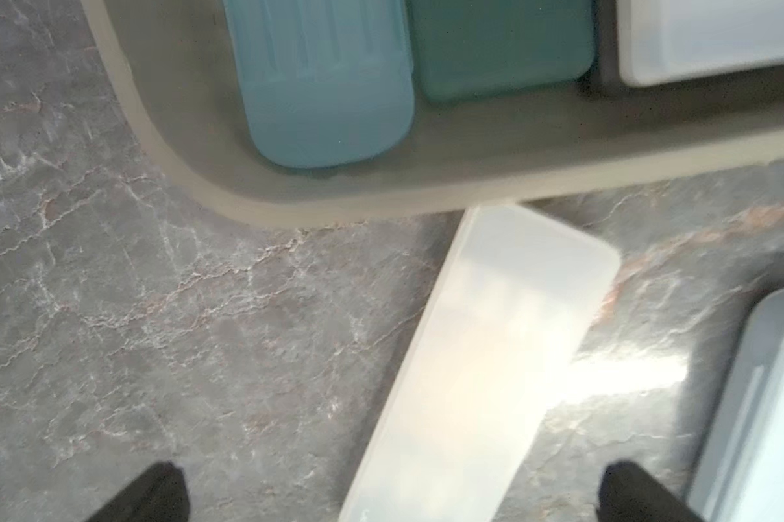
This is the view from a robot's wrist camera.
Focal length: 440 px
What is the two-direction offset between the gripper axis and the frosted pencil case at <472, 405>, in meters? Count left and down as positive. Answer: [-0.042, 0.073]
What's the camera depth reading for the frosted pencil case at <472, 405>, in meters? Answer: 0.209
